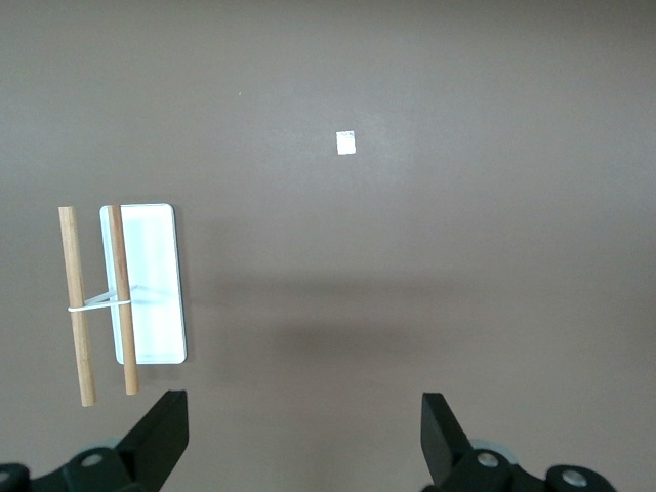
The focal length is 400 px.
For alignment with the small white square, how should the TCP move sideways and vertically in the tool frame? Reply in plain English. The horizontal and vertical correction to target the small white square is 2.9 cm to the right and 18.4 cm up.
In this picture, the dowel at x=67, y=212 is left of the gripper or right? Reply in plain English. To center on the dowel at x=67, y=212, the arm must translate left.
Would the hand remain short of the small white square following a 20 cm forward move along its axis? yes
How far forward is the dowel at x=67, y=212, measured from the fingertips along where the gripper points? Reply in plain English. The along-axis distance from the fingertips to the dowel at x=67, y=212 works out to 28.9 cm.
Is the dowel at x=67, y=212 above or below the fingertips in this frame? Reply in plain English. In the frame, the dowel at x=67, y=212 is above the fingertips.
